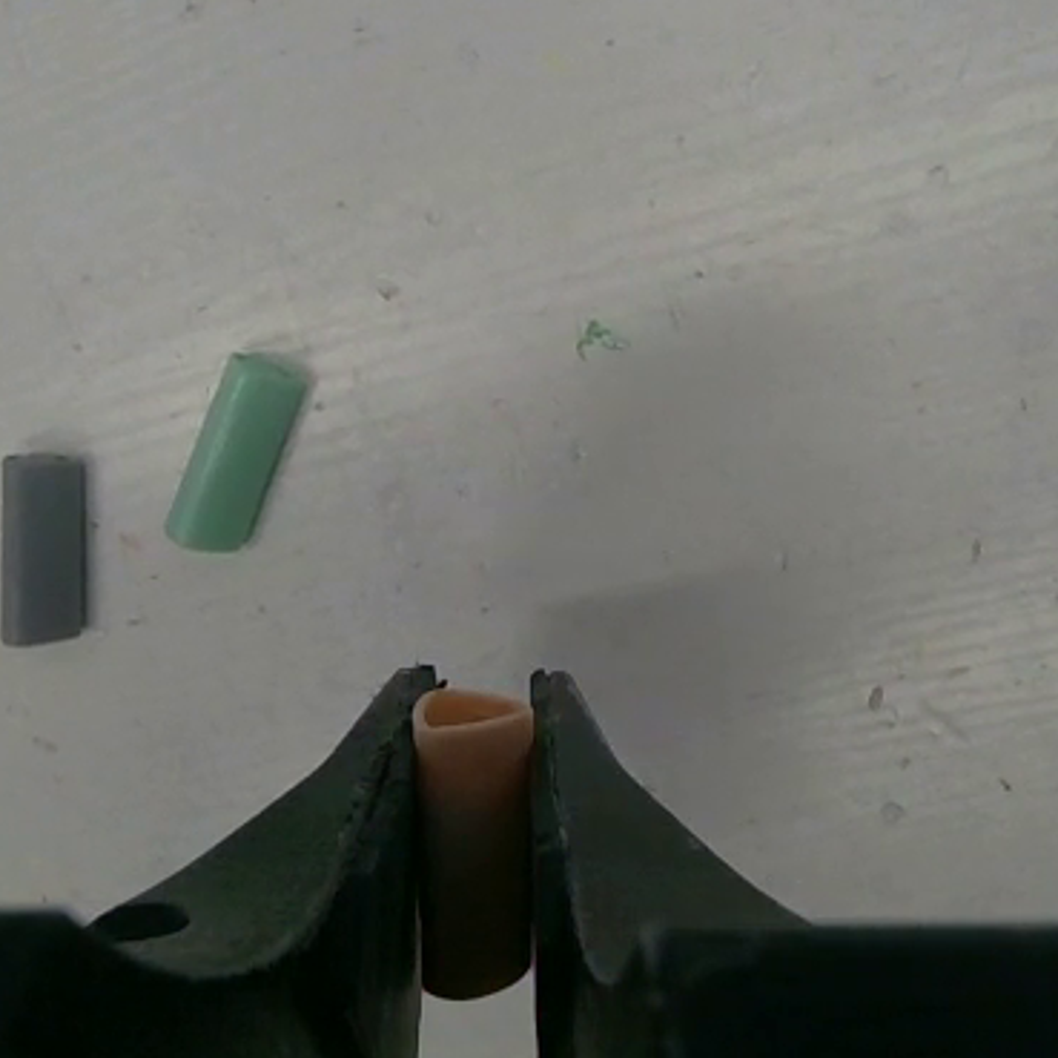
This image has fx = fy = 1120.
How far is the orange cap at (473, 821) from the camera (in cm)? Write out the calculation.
Real span ≈ 3.2 cm
Opposite edges: (473, 692), (473, 999)
Span in the image = 999 - 692 = 307 px
Depth = focal length × real span / span in the image = 1120 × 3.2 / 307 = 11.7 cm
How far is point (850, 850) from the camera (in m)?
0.175
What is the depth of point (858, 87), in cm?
15.9
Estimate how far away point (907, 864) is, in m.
0.174
